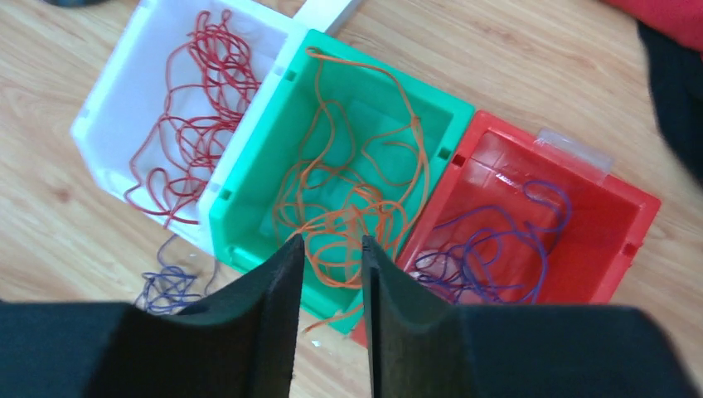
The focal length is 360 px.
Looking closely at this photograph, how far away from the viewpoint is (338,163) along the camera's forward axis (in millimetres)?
304

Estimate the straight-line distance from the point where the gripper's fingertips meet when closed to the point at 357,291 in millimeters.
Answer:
151

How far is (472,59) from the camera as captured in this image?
0.983ft

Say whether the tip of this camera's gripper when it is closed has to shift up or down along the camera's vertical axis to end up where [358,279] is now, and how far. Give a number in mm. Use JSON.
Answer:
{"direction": "down", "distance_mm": 48}

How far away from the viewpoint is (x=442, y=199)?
0.219 metres

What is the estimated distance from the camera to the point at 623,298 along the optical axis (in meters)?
0.276

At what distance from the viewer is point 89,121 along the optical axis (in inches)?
9.90

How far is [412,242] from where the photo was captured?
0.219 metres

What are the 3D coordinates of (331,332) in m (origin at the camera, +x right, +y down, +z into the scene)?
(-0.014, 0.115, 0.301)

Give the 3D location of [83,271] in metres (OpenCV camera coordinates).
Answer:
(-0.248, 0.070, 0.330)

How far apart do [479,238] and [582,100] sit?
14.0cm

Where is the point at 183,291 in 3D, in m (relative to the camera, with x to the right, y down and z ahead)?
(-0.147, 0.084, 0.317)

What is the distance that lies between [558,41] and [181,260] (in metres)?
0.375

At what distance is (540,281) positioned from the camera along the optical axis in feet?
0.851

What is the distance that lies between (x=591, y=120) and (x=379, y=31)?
191 millimetres

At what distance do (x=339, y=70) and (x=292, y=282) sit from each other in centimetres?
18.0

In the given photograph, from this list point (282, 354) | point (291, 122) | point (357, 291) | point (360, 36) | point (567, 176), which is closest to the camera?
point (282, 354)

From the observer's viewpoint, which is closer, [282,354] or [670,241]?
[282,354]

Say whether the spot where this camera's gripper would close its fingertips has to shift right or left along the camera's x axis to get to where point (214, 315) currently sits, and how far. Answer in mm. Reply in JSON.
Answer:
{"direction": "left", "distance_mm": 19}

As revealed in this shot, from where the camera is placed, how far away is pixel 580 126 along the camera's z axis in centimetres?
28.7

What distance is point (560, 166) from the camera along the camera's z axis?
21.3 cm

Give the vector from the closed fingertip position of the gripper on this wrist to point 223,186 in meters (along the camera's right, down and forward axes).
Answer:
(-0.076, -0.026, 0.086)

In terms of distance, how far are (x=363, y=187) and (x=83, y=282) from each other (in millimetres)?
276

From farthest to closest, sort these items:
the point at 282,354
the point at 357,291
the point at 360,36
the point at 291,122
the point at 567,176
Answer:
1. the point at 360,36
2. the point at 357,291
3. the point at 291,122
4. the point at 567,176
5. the point at 282,354

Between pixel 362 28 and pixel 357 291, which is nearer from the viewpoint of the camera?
pixel 357 291

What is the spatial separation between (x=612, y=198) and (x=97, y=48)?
1.465ft
